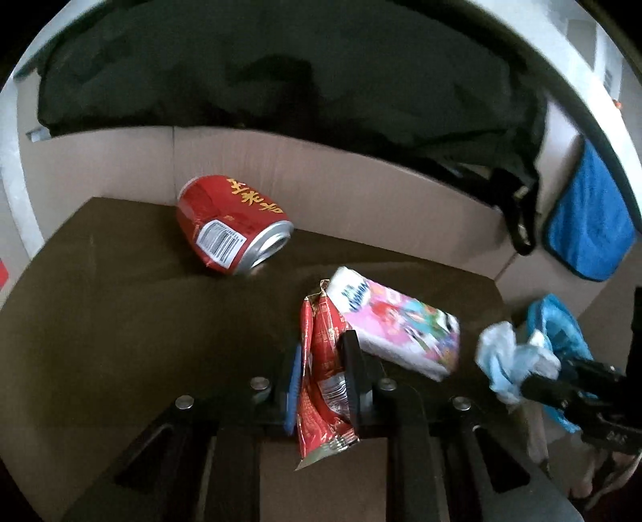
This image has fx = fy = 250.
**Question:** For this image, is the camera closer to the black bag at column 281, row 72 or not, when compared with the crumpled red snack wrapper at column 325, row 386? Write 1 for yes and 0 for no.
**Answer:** 0

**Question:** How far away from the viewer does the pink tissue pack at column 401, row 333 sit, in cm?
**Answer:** I'd say 16.3 cm.

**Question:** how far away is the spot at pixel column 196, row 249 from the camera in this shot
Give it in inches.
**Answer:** The spot at pixel column 196, row 249 sits about 6.6 in away.

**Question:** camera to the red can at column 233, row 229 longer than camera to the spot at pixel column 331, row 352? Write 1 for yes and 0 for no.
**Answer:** 1

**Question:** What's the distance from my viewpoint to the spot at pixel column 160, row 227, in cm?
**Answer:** It's 21.5 cm away.

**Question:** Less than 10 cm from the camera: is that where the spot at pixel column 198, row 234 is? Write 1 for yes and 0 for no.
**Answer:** 0

